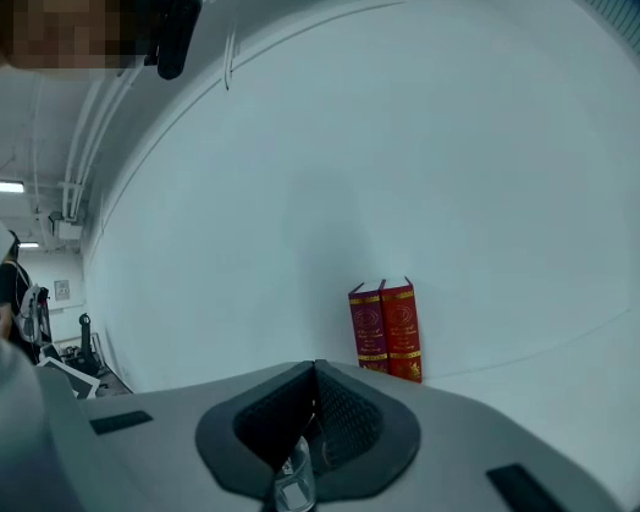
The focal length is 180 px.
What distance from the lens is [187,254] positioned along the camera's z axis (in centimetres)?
68.1

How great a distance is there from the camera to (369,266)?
436mm

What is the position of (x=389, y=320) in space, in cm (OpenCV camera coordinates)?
(10.5, 9.7, 26.0)

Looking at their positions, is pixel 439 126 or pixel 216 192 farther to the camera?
pixel 216 192

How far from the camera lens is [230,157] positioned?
2.000 feet

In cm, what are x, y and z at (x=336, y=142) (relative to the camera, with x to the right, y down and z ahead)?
(4.7, -31.5, 47.1)

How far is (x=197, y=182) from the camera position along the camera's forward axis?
0.68m

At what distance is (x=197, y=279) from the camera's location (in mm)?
654

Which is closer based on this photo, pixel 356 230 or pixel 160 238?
pixel 356 230

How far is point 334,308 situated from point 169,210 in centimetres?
91.5

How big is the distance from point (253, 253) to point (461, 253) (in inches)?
22.05

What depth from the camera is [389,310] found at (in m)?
0.26

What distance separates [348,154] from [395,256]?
0.29 metres

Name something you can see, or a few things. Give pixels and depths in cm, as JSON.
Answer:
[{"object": "wall", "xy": [412, 141], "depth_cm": 40.3}]

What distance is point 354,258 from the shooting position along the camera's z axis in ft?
1.47

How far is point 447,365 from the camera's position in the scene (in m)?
0.36

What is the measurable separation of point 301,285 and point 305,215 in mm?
191

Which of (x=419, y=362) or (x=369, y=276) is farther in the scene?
(x=369, y=276)
